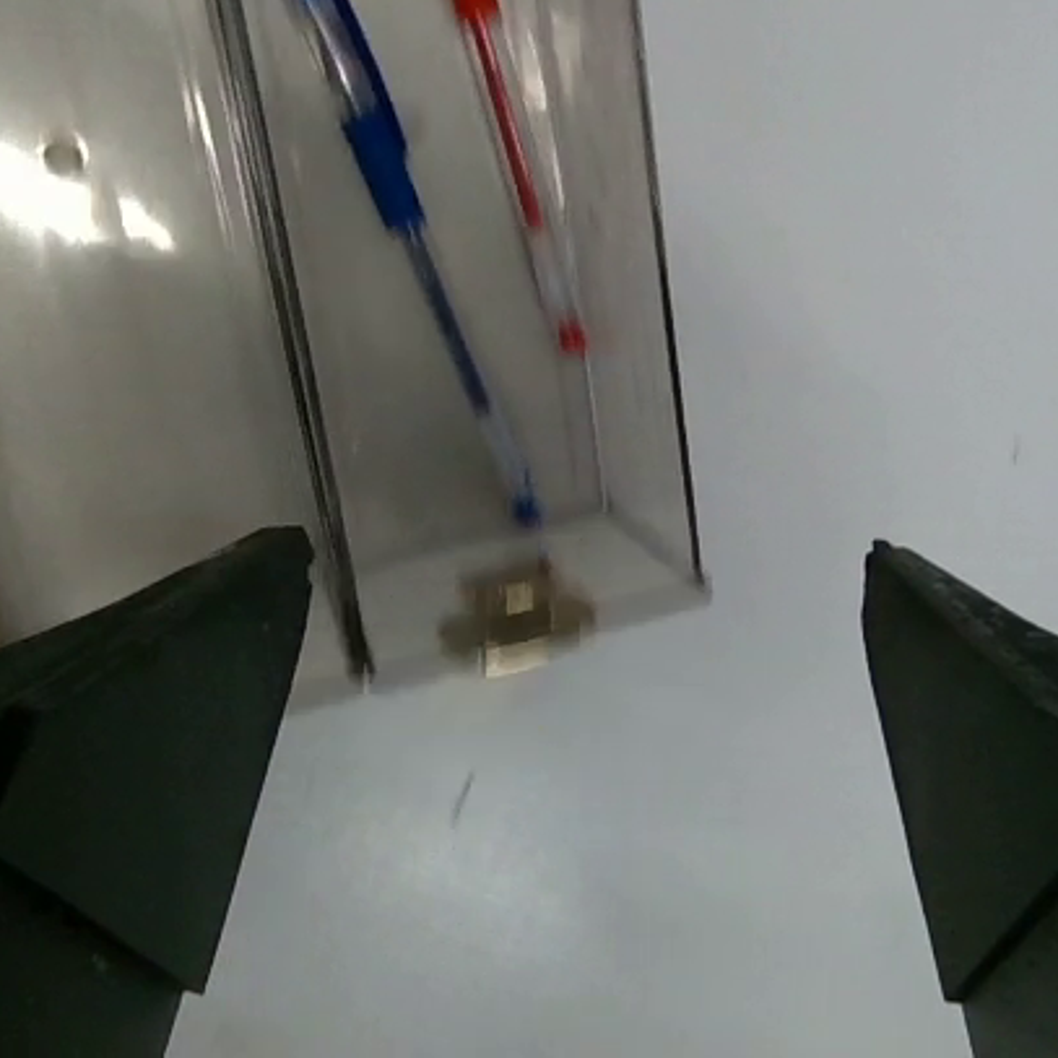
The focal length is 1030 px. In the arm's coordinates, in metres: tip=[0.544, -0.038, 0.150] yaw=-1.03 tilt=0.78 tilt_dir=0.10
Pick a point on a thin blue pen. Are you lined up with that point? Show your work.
Thin blue pen: pixel (370, 120)
Spot straight below the gripper: (412, 420)
Error right in the image ≈ -0.009 m
Error up in the image ≈ 0.072 m
Image right, in the arm's axes = (cos(yaw), sin(yaw)) = (cos(-1.03), sin(-1.03)) = (0.515, -0.857)
Image up, in the arm's axes = (-sin(yaw), cos(yaw)) = (0.857, 0.515)
Move = error right × image right + error up × image up = -0.009 × (0.515, -0.857) + 0.072 × (0.857, 0.515) = (0.057, 0.045) m
Target = tip + move = (0.544, -0.038) + (0.057, 0.045) = (0.601, 0.007) m
Distance to move = √(0.057² + 0.045²) = 0.073 m
Lined up (within 0.02 m)? 0.073 ≥ 0.02, so no
